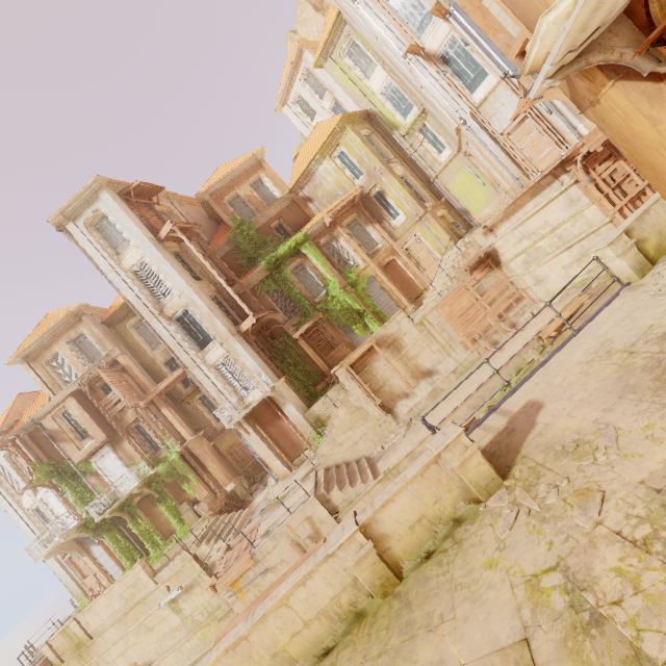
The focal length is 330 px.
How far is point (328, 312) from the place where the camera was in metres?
22.6

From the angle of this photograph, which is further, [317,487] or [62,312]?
[62,312]

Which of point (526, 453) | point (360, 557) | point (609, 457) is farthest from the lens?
point (526, 453)

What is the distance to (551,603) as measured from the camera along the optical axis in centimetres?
362

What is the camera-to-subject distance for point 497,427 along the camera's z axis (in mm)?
7117

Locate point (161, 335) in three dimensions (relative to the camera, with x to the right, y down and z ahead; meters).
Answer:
(-10.18, 0.15, 19.81)

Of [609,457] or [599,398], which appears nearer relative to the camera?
[609,457]

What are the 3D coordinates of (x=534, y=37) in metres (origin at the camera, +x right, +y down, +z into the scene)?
(2.14, -3.14, 3.54)

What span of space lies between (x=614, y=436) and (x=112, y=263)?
77.7ft

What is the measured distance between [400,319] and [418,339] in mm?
1432

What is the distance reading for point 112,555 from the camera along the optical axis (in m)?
22.5

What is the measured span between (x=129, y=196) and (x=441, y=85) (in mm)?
19076

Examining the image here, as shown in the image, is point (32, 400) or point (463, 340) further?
point (32, 400)

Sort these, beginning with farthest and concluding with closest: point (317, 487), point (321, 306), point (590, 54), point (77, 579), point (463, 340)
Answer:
point (77, 579) > point (321, 306) > point (463, 340) > point (317, 487) > point (590, 54)

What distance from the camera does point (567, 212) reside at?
14.8 m

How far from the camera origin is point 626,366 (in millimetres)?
5773

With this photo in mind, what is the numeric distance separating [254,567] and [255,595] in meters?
1.12

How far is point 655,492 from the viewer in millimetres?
3770

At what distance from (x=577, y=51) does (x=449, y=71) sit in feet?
57.5

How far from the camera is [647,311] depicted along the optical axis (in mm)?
6633

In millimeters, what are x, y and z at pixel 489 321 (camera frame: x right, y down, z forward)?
(8157, -623, 17344)

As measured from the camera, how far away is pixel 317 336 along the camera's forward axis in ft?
74.3

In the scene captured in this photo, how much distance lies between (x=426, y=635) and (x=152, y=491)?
23596 mm
